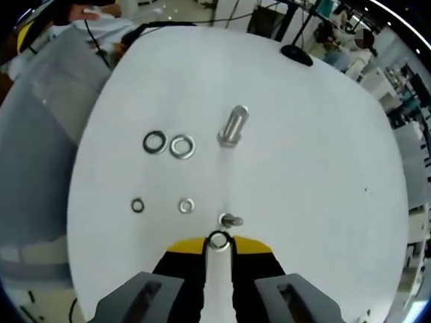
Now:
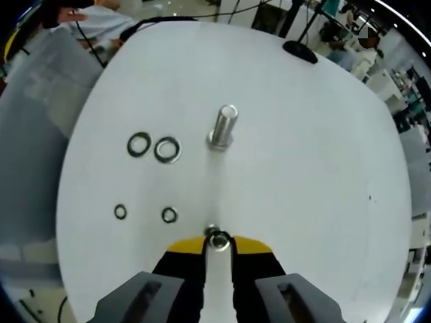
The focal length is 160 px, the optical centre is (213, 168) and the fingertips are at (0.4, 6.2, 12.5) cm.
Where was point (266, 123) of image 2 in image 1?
[269, 122]
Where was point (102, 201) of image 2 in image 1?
[118, 196]
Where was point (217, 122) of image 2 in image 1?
[229, 121]
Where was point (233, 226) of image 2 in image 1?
[242, 220]
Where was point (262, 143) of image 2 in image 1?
[266, 140]
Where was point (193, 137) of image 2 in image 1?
[205, 134]
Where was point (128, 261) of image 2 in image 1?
[137, 258]
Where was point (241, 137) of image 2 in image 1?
[247, 135]
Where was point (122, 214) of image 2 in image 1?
[140, 208]
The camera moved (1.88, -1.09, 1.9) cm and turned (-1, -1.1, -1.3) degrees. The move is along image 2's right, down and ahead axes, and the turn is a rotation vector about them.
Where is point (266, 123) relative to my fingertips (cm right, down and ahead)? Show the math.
In image 1: (269, 122)
Lens distortion: small
Without the rotation = (269, 122) rotated by (1, 1.1, 1.3) degrees = (274, 120)
Disparity in x = 274 - 266 = 8 px, too small to triangulate
Depth: about 22.2 cm
Right of the camera: about 7.8 cm
Down from the camera: about -6.6 cm
From the fingertips = (right, down, depth) - fingertips = (7.8, -6.6, 22.2) - (0.4, 6.2, 12.5) = (7.4, -12.8, 9.7) cm
Between the fingers? no
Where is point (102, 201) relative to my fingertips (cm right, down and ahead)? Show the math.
In image 1: (118, 196)
Lens distortion: too large to triangulate
Depth: about 16.4 cm
Right of the camera: about -14.2 cm
Down from the camera: about 4.3 cm
From the fingertips = (right, down, depth) - fingertips = (-14.2, 4.3, 16.4) - (0.4, 6.2, 12.5) = (-14.6, -1.9, 3.9) cm
Between the fingers? no
